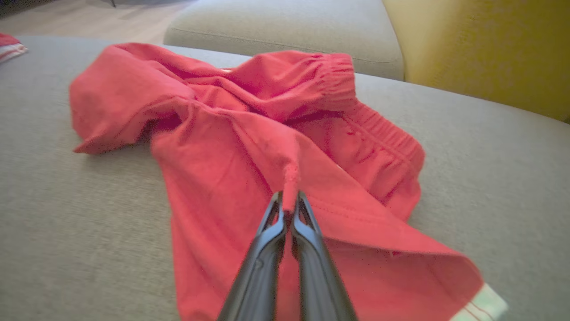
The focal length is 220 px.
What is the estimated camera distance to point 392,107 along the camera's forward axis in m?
0.230

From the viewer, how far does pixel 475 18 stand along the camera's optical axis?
1.079ft

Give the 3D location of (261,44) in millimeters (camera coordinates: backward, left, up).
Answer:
(-448, 50, 276)

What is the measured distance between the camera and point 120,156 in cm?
15.5

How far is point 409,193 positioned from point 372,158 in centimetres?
3.5

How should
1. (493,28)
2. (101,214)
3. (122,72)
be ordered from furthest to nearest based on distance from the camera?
1. (493,28)
2. (122,72)
3. (101,214)

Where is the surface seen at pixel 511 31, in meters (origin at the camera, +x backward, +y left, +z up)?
(-0.311, -0.346, 0.225)

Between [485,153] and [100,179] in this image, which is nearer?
[100,179]

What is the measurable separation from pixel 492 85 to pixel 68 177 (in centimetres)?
57.9

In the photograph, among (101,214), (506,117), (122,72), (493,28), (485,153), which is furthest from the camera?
(493,28)

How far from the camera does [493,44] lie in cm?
33.2

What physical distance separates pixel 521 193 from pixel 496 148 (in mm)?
56

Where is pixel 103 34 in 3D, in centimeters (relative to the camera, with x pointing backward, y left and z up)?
(-121.8, 105.8, 83.9)

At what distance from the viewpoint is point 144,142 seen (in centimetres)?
16.4

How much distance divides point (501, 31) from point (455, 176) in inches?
13.24

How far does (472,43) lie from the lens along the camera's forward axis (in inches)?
13.64

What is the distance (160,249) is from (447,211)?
0.181 meters

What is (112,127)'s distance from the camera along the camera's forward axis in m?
0.143

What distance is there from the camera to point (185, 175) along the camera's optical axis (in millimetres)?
134

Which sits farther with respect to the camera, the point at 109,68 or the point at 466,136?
the point at 466,136

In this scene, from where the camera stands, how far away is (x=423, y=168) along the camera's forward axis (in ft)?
0.562

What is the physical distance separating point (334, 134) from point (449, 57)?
38.4 cm
